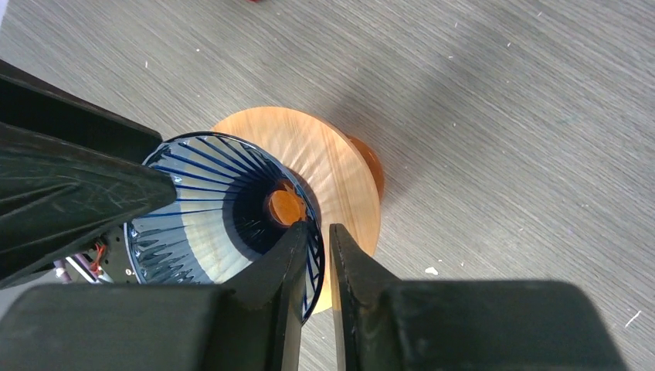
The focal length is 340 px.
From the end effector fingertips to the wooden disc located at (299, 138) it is 0.051 m.
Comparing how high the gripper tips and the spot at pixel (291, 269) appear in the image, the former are higher.
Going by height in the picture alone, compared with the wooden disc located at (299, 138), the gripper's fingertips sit lower.
